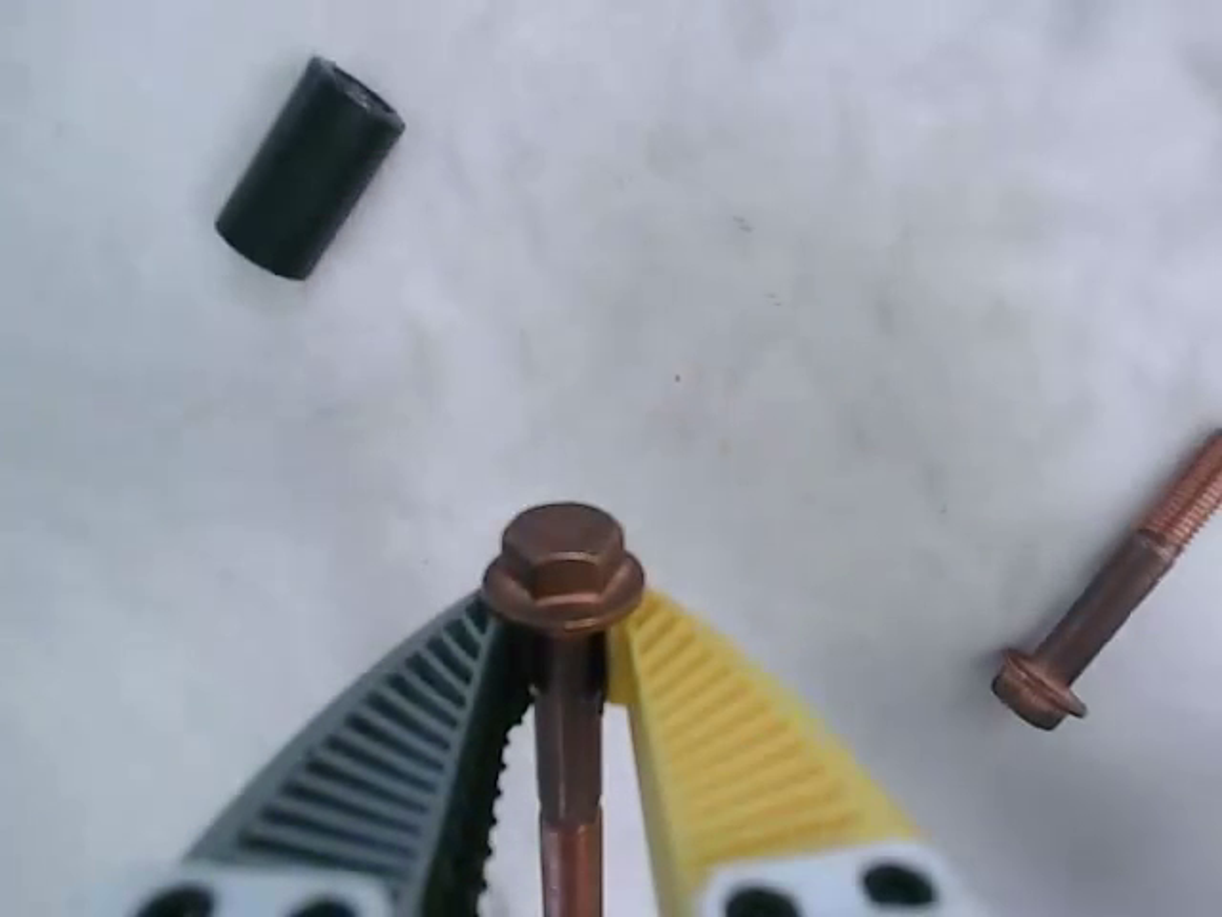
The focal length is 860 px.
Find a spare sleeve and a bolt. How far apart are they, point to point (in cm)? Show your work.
Spare sleeve: at (310, 167), depth: about 16.6 cm
Bolt: at (558, 570), depth: about 11.5 cm
Difference across the image: about 8.7 cm
Depth difference = 16.6 - 11.5 = 5.1 cm
Distance = sqrt(difference across the image^2 + depth difference^2) = sqrt(8.7^2 + 5.1^2) = 10.1 cm
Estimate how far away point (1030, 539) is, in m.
0.197
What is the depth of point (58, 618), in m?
0.214
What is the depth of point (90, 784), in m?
0.226
